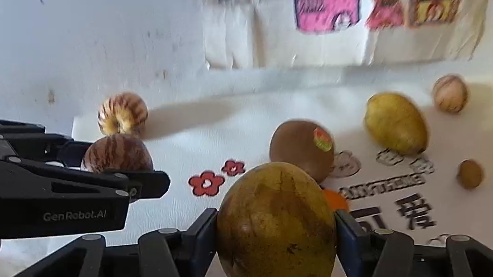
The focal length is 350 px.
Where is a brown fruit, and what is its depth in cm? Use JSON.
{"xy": [304, 145], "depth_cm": 28.5}
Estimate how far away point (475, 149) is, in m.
0.343
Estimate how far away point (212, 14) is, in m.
0.346
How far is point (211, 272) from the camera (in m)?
0.243
